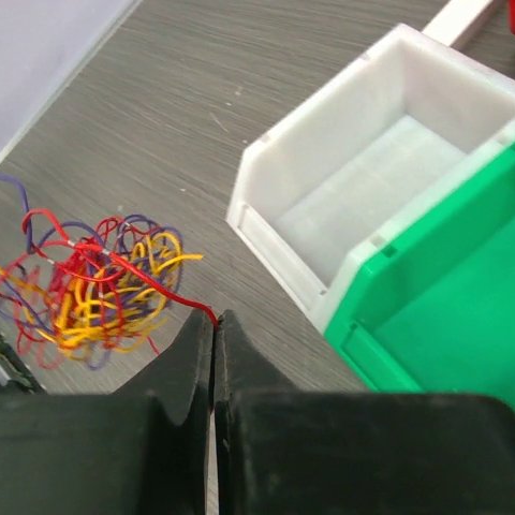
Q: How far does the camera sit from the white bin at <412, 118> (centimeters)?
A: 37.1 cm
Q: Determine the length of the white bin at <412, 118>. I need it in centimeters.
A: 18.4 cm
